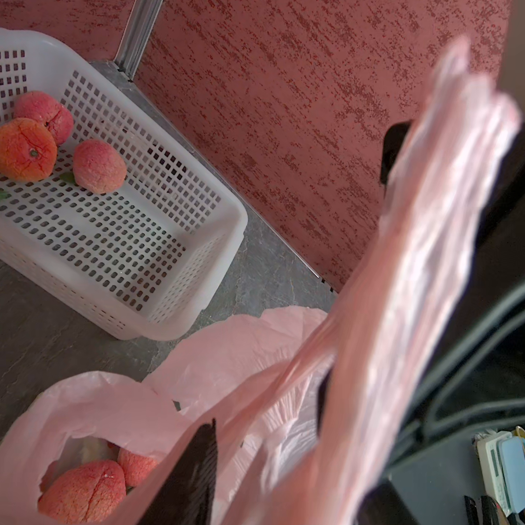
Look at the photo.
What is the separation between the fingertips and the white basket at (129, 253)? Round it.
around 0.39 m

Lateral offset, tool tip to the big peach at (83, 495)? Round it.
left: 0.16 m

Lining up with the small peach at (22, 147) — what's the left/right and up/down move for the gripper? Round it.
left: 0.28 m / up: 0.04 m

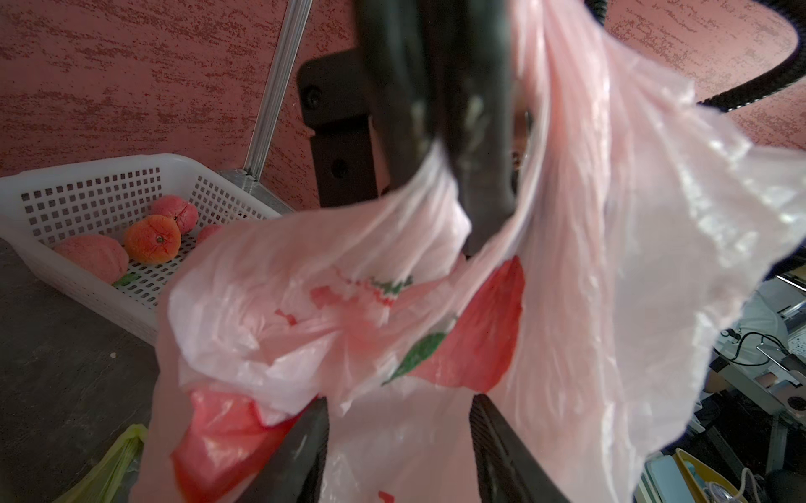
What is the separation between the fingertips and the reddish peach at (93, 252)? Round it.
around 0.43 m

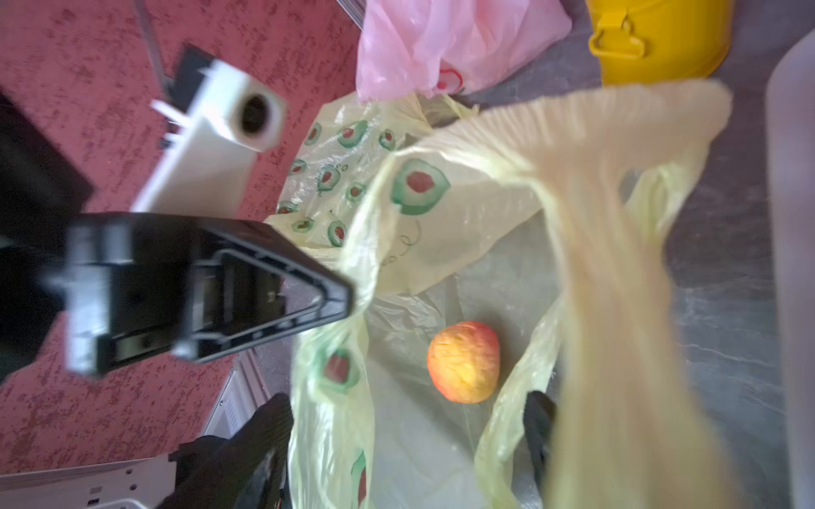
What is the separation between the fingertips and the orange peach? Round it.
around 0.17 m

